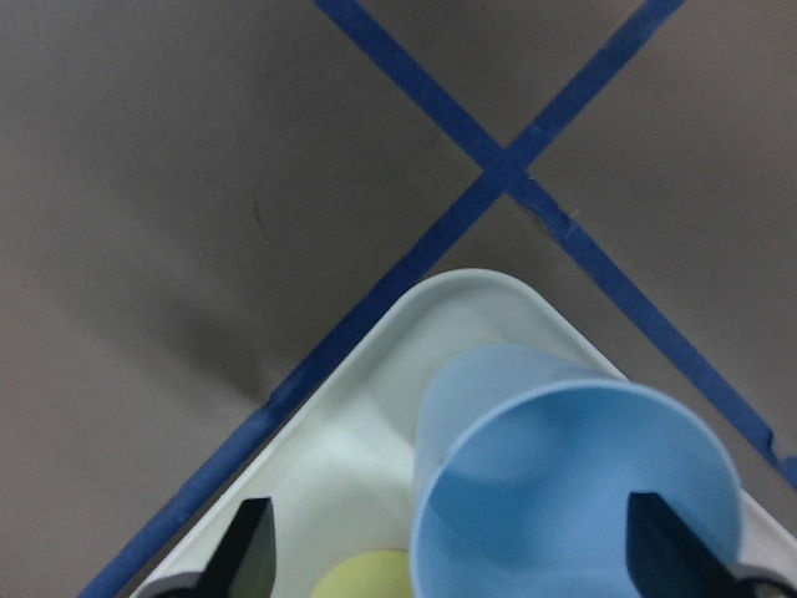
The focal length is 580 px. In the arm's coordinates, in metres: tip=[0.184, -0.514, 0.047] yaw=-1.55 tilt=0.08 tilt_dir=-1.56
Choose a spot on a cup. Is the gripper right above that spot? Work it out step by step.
Cup: at (536, 442)
Spot straight below the gripper: (431, 461)
Offset right in the image ≈ 0.039 m
Offset up in the image ≈ 0.001 m
Image right, in the arm's axes = (cos(yaw), sin(yaw)) = (cos(-1.55), sin(-1.55)) = (0.021, -1.000)
Image up, in the arm's axes = (-sin(yaw), cos(yaw)) = (1.000, 0.021)
Move = offset right × image right + offset up × image up = 0.039 × (0.021, -1.000) + 0.001 × (1.000, 0.021) = (0.002, -0.039) m
Goal = tip + move = (0.184, -0.514) + (0.002, -0.039) = (0.186, -0.553) m
Length of the move = √(0.002² + (-0.039)²) = 0.039 m
Lined up (within 0.02 m)? 0.039 ≥ 0.02, so no
